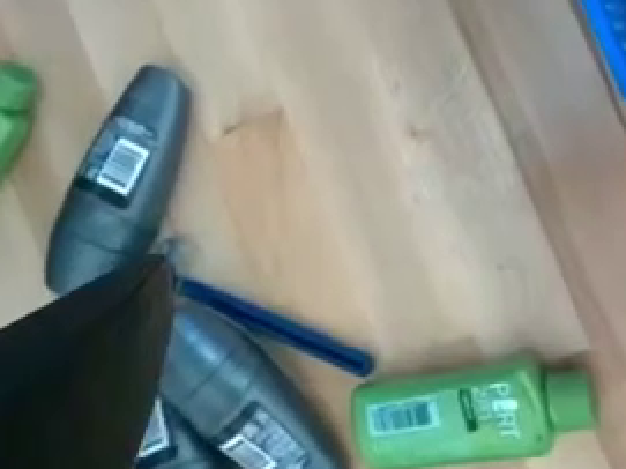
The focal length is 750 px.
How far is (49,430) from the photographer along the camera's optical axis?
7.7 cm

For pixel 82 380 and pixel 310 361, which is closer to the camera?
pixel 82 380

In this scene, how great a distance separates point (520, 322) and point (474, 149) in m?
0.074

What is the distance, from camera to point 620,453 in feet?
0.988

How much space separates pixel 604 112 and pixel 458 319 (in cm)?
10.5

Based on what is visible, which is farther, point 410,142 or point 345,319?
point 345,319

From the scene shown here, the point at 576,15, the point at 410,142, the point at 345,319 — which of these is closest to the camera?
the point at 576,15

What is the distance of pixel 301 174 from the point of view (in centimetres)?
34.0

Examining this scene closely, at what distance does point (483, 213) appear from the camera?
308mm

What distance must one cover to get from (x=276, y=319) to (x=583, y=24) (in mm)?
184

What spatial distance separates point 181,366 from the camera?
334 mm

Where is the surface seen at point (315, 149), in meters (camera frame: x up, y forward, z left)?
(0.039, 0.335, -0.002)

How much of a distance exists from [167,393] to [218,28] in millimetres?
166

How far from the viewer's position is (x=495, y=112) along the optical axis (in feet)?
0.981

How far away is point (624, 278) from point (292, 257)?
0.144 metres

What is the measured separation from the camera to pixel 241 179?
354mm

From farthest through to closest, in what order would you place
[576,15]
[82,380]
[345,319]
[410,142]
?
[345,319] > [410,142] > [576,15] > [82,380]

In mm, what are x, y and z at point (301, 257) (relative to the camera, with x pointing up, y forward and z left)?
(-10, 347, 5)

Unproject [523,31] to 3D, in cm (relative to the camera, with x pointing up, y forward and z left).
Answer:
(8.1, 28.9, -8.4)

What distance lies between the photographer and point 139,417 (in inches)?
3.89

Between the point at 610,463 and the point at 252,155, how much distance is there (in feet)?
0.658

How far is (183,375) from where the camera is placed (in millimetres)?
334

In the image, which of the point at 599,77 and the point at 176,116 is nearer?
the point at 599,77
